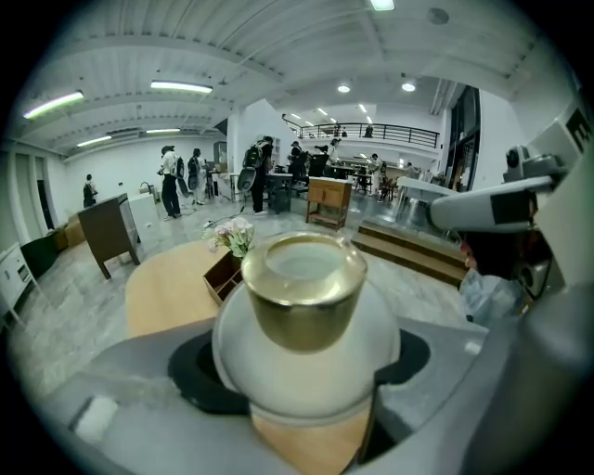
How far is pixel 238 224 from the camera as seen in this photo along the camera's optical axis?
0.400 meters

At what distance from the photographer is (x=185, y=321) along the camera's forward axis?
0.291 meters

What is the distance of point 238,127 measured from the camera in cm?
291.3

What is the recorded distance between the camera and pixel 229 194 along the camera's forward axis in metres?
3.520

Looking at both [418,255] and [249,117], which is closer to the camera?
[418,255]

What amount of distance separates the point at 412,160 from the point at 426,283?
6.419 meters

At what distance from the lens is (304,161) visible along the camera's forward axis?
115.78 inches

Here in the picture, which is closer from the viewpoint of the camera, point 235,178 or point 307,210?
point 307,210

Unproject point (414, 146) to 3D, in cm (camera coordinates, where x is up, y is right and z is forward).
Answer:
(399.6, 482.4, 426.9)

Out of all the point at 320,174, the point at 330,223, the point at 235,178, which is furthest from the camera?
the point at 235,178

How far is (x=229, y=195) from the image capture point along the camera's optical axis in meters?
3.535

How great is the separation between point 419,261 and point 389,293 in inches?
26.98

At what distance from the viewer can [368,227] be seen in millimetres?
1851

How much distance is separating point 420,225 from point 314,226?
1.784m

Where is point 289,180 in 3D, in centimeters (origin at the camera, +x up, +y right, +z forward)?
(118.0, -21.7, 262.2)

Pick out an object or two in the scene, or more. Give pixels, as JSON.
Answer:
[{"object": "container", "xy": [302, 320]}]

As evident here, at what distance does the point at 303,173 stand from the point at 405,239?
2.400 meters

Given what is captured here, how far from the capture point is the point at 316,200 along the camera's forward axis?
6.769 ft
